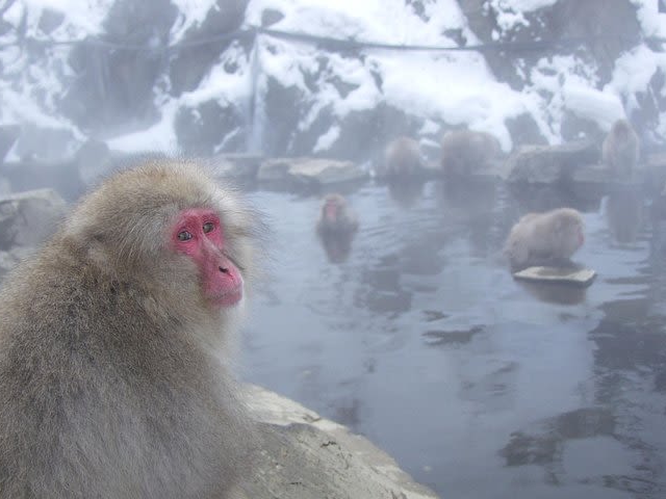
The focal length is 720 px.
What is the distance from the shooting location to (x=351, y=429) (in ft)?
11.6

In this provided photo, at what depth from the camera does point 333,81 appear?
10.4 m

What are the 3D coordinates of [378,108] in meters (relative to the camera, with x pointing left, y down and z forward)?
(-0.64, -1.99, 10.19)

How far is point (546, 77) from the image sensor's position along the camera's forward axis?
883 centimetres

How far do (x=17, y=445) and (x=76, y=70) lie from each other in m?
8.53

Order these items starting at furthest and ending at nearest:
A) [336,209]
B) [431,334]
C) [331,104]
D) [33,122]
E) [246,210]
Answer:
[331,104], [33,122], [336,209], [431,334], [246,210]

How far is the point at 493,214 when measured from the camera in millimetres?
7420

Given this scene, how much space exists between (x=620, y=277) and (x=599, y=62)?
3888 mm

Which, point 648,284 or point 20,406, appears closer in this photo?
point 20,406

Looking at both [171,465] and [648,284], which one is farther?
[648,284]

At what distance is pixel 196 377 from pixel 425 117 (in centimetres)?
869

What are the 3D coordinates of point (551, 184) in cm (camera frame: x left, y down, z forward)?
(-251, -75, 829)

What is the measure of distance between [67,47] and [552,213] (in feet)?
20.8

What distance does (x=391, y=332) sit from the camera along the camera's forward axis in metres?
4.71

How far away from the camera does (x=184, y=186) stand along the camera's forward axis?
1.96 m

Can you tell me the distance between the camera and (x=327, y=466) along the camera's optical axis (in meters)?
2.65

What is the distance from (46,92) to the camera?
885 centimetres

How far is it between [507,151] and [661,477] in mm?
7223

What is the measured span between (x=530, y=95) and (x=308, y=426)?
6.97 m

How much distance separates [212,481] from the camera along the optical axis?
6.09 feet

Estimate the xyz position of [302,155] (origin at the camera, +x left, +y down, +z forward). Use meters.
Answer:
(0.46, -1.42, 10.86)

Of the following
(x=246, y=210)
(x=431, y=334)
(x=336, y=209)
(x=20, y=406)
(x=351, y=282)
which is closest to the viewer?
(x=20, y=406)
